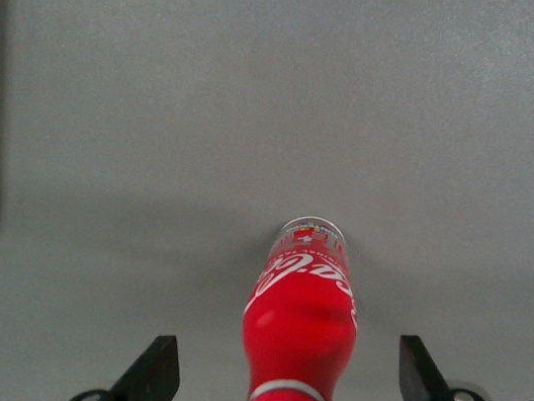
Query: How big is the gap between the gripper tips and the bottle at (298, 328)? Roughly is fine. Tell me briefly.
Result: The straight-line distance between the gripper tips and the bottle at (298, 328) is 0.01 metres.
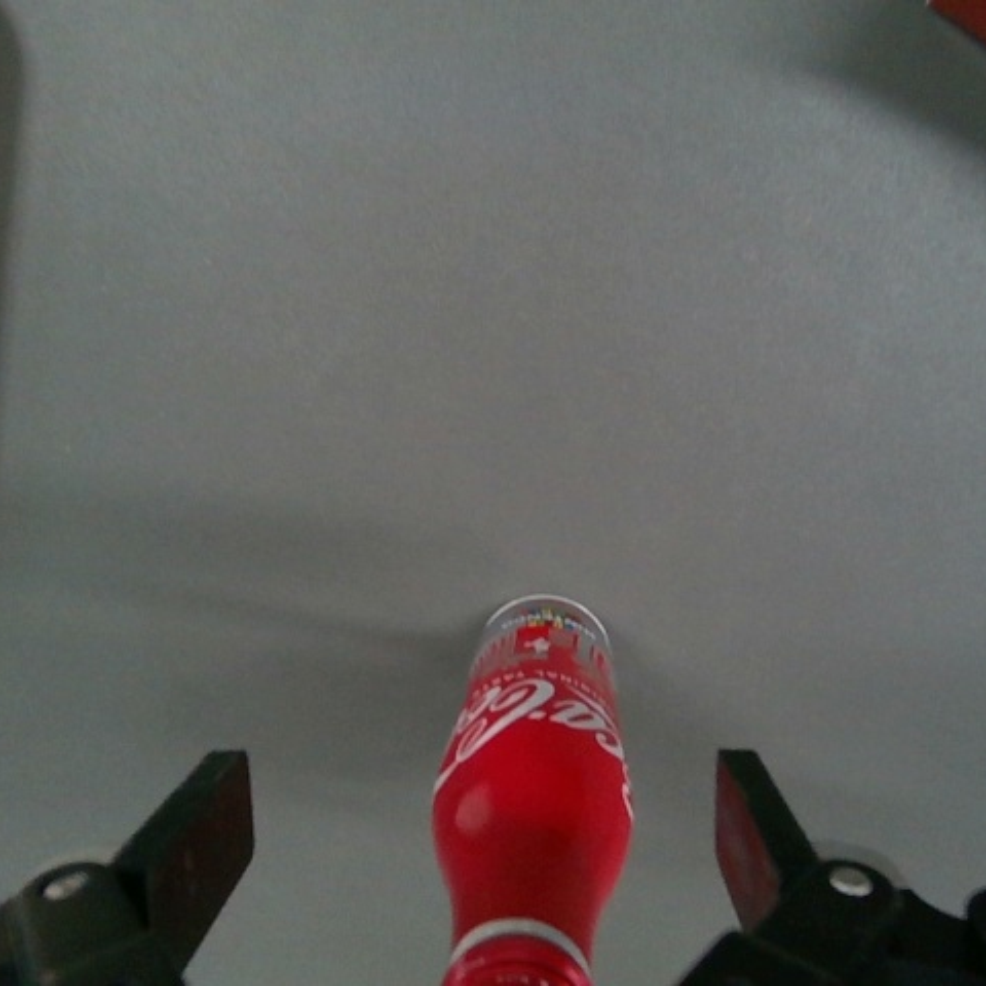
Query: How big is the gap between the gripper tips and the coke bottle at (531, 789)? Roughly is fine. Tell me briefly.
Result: The straight-line distance between the gripper tips and the coke bottle at (531, 789) is 0.04 metres.
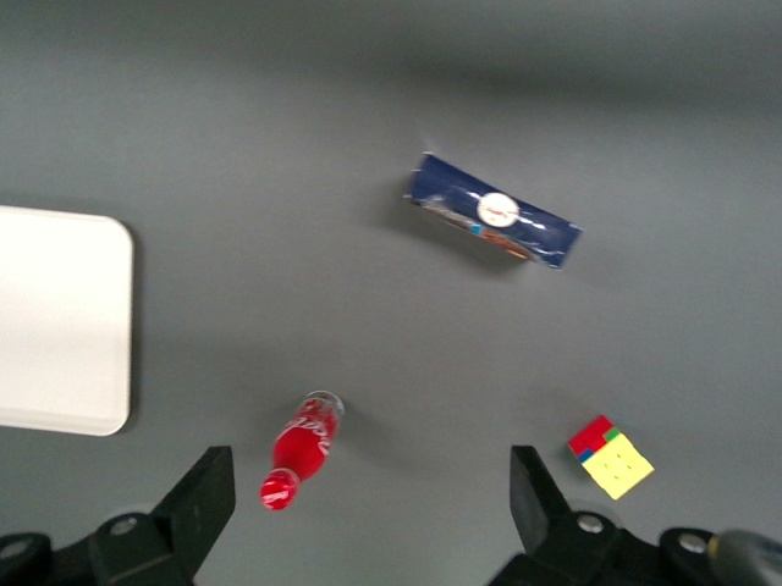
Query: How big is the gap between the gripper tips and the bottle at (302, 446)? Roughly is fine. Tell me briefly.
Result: The straight-line distance between the gripper tips and the bottle at (302, 446) is 0.32 metres.
